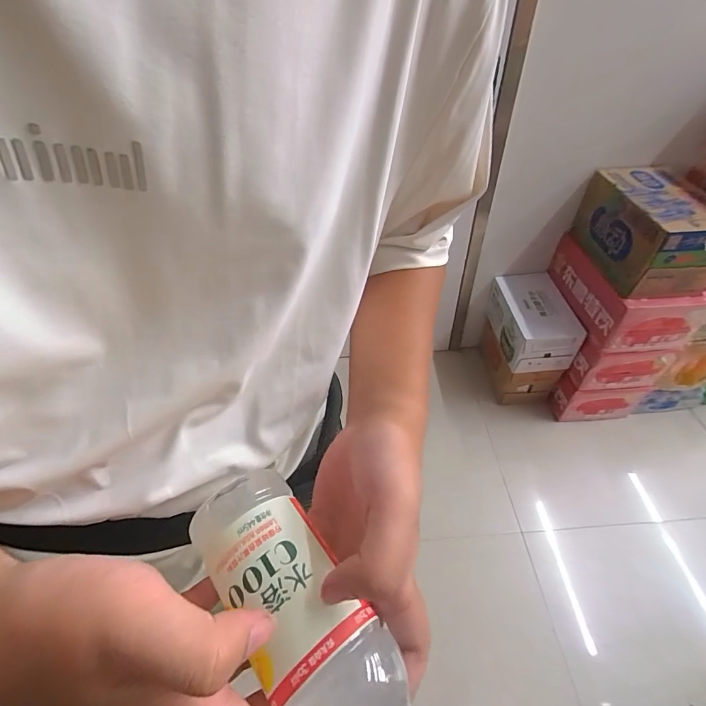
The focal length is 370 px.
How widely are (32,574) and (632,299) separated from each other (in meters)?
1.296

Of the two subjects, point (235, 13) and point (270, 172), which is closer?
point (235, 13)

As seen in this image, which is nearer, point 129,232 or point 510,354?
point 129,232

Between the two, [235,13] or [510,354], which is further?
[510,354]

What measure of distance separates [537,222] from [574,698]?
1.396m

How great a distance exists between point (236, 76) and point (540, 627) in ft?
4.656

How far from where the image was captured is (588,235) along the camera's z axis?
3.864ft

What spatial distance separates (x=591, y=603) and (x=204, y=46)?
1931 mm

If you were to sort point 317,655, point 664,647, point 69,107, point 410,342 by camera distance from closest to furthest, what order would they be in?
1. point 69,107
2. point 317,655
3. point 410,342
4. point 664,647

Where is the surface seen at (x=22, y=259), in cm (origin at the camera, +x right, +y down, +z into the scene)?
(-13.0, -3.7, 14.9)

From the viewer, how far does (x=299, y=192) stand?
0.182m

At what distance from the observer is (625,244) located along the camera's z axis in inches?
41.27

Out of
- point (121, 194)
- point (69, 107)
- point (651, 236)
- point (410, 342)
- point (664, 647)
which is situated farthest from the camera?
point (664, 647)

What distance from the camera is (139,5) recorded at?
0.120m

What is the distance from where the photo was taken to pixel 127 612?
0.133m

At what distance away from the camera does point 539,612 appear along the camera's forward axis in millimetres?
1091

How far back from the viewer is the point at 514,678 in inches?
42.20

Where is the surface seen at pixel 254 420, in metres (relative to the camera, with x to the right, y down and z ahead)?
(-0.068, 0.047, 0.262)

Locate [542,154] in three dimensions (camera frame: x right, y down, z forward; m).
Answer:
(0.658, -0.689, 1.285)

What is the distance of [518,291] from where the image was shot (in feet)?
4.465

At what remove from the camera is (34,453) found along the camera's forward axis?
0.202 metres

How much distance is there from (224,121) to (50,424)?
0.175 metres

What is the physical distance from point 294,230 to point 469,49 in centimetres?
14.6
